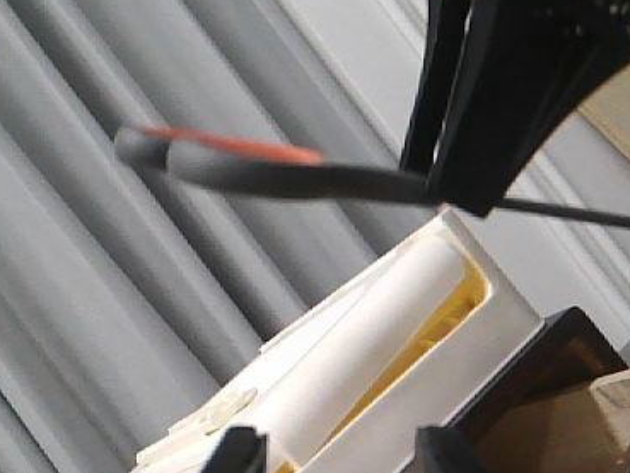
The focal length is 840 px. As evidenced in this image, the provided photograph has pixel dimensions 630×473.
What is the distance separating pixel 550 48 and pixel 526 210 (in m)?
0.087

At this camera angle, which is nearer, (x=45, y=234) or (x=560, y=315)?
(x=560, y=315)

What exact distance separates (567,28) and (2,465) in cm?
65.9

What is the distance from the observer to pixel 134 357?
2.708ft

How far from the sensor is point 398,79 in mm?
1094

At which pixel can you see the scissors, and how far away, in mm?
[304, 176], 236 mm

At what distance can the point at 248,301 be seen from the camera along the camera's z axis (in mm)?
936

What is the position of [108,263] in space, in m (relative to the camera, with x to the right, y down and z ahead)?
(-0.204, 0.027, 0.839)

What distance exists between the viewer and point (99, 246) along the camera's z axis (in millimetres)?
846

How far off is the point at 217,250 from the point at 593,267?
50.0cm

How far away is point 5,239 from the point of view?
827mm

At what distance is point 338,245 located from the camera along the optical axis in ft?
3.338

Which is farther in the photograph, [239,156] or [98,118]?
[98,118]

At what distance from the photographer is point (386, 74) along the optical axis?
1091 mm

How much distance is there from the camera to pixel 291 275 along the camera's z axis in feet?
3.252

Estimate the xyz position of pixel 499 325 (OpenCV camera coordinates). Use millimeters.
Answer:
(84, 40, 379)

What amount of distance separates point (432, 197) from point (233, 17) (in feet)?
2.765

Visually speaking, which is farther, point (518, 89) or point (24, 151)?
point (24, 151)
